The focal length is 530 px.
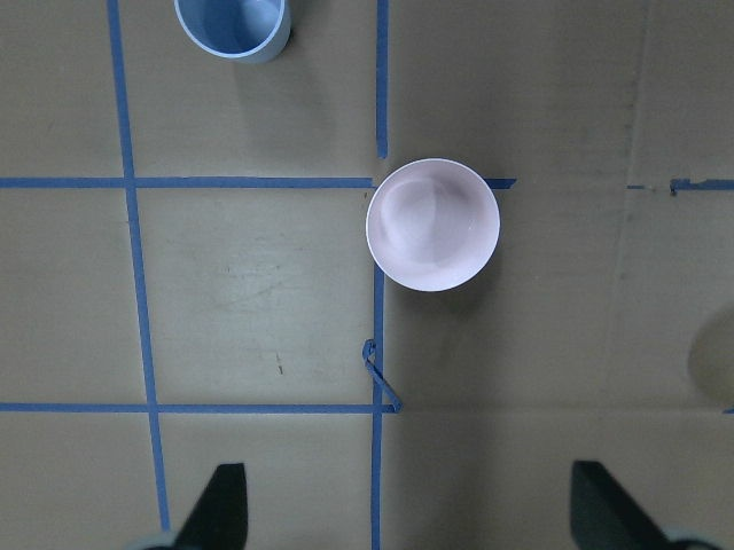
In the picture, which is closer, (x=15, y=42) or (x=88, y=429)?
(x=15, y=42)

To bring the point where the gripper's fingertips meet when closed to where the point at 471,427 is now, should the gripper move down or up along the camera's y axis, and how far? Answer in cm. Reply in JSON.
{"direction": "down", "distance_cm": 10.5}

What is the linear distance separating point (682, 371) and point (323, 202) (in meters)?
0.414

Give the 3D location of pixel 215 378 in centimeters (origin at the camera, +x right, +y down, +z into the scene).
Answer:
(-16.2, 10.6, 55.7)

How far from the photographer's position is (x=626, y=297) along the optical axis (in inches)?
21.16

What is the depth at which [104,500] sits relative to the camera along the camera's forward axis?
23.35 inches

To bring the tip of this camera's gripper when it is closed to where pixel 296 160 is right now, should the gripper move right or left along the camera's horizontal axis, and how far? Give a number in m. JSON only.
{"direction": "left", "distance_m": 0.082}

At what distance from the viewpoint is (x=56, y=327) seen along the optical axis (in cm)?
54.1

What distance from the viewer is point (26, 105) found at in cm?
48.7

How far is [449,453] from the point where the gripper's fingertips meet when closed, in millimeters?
448

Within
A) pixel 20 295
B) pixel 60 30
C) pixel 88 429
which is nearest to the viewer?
pixel 60 30

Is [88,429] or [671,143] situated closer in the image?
[671,143]

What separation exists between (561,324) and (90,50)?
518mm

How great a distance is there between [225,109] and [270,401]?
0.976 ft

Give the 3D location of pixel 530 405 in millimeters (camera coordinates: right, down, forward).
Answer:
(171, 136, 567)

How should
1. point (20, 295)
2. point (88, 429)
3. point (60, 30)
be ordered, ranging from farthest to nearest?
1. point (88, 429)
2. point (20, 295)
3. point (60, 30)

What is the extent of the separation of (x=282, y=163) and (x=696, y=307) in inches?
17.30

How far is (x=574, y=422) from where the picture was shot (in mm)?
572

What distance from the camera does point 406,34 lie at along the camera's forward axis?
0.474m

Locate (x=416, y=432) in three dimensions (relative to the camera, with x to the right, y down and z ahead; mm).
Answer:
(51, 168, 574)

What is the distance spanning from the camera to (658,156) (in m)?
0.502

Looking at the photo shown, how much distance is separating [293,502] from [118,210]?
0.363m

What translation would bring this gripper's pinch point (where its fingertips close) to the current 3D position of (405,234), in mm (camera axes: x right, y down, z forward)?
(22, -99, 356)

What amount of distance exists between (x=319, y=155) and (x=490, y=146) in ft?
0.527

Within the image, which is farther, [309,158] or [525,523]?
[525,523]

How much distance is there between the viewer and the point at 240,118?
19.37 inches

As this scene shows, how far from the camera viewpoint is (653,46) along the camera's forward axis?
1.567 feet
